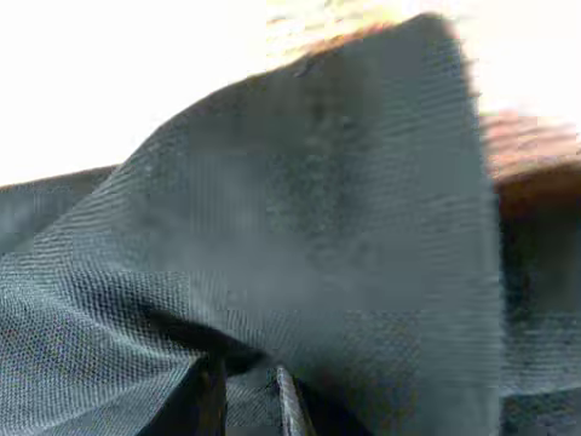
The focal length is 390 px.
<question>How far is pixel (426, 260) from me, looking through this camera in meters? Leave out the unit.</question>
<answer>0.080</answer>
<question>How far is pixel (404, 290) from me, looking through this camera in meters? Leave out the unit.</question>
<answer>0.082</answer>
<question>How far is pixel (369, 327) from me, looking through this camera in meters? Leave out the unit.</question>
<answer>0.084</answer>
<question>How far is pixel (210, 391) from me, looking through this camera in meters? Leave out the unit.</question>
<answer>0.068</answer>
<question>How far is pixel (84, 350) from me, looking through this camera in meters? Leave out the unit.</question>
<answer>0.103</answer>
